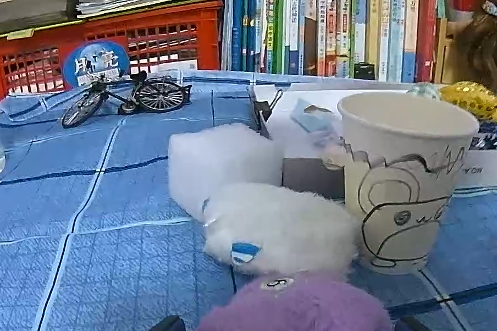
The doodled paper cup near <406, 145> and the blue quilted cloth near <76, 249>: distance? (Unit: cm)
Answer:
20.7cm.
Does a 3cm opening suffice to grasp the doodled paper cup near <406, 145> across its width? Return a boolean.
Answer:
False
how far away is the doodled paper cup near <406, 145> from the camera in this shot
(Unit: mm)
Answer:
186mm.
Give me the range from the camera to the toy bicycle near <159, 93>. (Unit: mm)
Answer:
514mm.
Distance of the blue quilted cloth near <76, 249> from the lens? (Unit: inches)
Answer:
9.4in.
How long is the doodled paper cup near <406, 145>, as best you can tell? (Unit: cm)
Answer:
10.5cm.
